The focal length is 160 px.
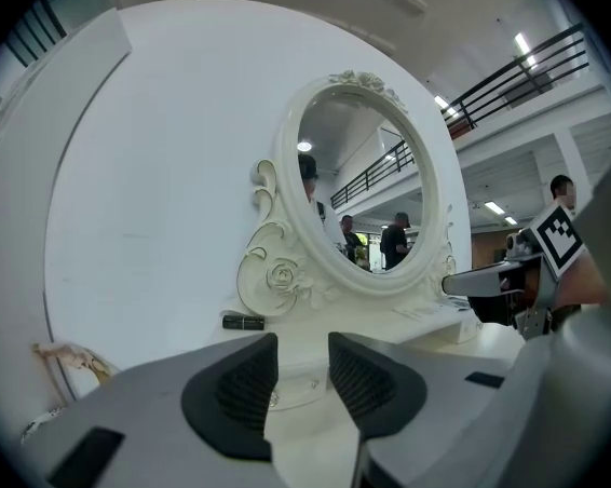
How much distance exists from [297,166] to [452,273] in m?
0.563

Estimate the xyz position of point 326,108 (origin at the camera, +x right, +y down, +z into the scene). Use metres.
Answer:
(0.060, -0.380, 0.382)

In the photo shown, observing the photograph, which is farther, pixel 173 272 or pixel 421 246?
pixel 421 246

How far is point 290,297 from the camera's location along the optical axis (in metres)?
0.296

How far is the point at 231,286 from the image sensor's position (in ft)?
0.985

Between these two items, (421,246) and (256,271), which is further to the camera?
(421,246)

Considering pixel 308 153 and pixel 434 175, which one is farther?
pixel 434 175

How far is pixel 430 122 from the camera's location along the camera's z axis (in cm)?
55.1

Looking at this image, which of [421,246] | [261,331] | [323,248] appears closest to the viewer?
[261,331]

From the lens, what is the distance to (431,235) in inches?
16.53

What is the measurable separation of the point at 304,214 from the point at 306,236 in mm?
43

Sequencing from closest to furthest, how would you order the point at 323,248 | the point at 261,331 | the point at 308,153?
the point at 261,331 < the point at 323,248 < the point at 308,153

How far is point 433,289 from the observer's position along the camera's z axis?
404 millimetres

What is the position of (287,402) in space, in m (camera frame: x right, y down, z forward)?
(-0.023, 0.214, 0.165)

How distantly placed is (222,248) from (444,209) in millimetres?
637

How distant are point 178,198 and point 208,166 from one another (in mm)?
93

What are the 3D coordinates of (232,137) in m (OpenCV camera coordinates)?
(-0.166, -0.247, 0.321)

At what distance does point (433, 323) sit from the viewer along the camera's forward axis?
266 mm

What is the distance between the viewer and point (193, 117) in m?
0.298

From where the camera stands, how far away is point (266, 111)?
34.5cm

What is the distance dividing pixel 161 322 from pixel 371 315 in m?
0.470

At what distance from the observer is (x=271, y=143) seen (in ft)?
1.116

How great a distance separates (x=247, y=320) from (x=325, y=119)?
51.2cm
